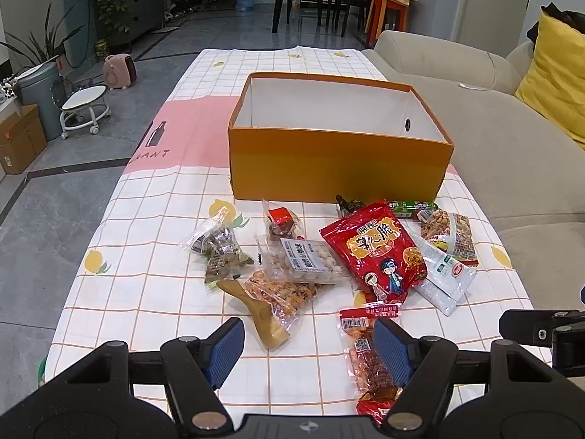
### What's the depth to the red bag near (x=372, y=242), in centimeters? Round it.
Close to 37 centimeters.

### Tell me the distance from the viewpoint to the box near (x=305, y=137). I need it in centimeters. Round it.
Somewhere near 39 centimeters.

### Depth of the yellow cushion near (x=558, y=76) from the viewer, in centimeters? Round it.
It's roughly 77 centimeters from the lens.

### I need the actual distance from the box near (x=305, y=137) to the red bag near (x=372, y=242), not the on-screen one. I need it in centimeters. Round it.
My estimate is 15 centimeters.

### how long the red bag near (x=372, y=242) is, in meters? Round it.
It's 0.12 meters long.

